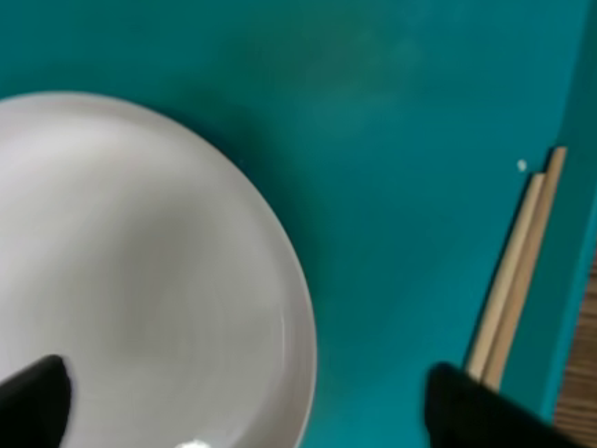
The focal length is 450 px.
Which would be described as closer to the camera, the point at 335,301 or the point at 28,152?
the point at 28,152

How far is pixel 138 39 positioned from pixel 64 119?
0.043 metres

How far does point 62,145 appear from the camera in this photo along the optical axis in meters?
0.167

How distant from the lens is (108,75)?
0.557 ft

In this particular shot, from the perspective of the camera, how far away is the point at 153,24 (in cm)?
16.8

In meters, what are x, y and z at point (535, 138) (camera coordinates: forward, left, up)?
(0.191, -0.095, 0.035)

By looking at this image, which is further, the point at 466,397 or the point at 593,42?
the point at 593,42

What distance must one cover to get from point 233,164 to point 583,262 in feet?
0.474

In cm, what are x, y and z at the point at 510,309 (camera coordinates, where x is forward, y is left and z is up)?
(20.2, -9.0, -3.7)

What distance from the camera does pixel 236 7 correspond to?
170mm

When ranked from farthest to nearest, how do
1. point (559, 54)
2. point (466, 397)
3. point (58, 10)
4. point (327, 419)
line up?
point (327, 419), point (559, 54), point (58, 10), point (466, 397)

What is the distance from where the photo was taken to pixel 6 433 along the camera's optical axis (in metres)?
0.066

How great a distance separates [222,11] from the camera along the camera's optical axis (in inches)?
6.68

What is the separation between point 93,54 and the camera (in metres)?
0.168

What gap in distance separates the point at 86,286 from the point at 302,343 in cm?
9.5

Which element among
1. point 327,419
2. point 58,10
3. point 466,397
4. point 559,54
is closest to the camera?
point 466,397

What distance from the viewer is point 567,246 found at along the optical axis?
19.1cm

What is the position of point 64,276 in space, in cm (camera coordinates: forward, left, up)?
(18.0, 9.9, -2.2)

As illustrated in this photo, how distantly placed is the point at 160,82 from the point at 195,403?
13.9 cm

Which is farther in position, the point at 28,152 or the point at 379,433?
the point at 379,433

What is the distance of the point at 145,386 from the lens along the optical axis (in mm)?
193

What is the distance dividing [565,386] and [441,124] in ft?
0.448

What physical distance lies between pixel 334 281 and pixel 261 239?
3.8 cm
